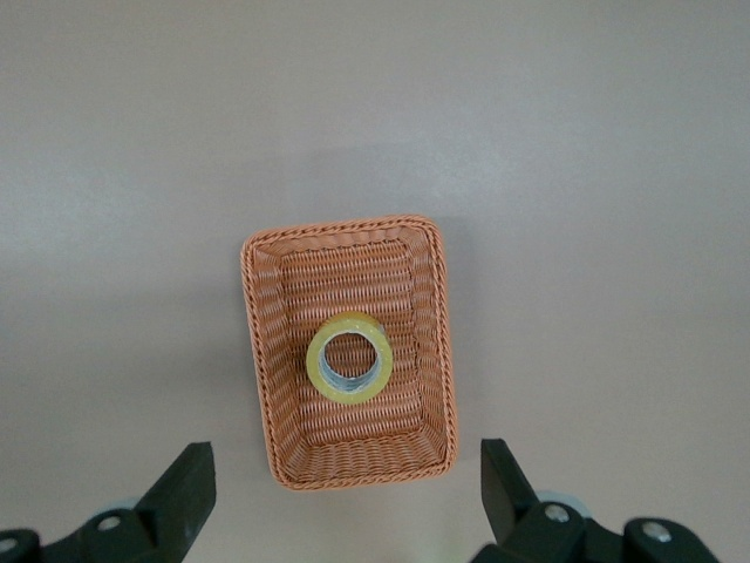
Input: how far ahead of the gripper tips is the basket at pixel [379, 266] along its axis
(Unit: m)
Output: 0.447 metres
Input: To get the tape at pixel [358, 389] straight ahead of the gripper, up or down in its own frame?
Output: down
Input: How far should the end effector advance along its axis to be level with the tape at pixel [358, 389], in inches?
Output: 15.8 inches
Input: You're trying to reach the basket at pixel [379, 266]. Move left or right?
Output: right
